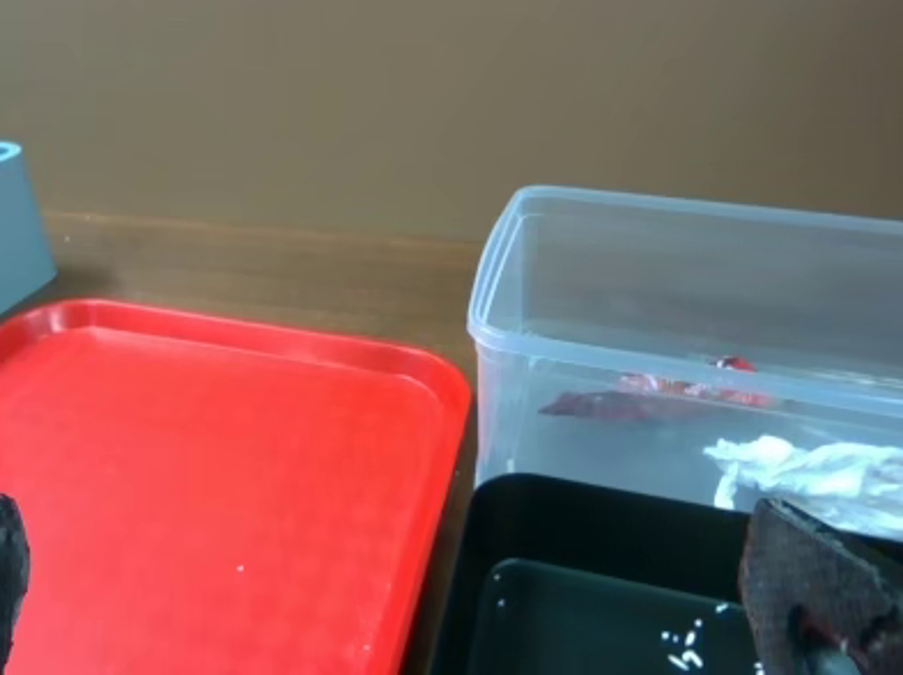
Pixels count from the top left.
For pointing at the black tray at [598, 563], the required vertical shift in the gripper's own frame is down.
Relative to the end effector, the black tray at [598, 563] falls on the right.
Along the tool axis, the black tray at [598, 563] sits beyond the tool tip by 15.6 cm.
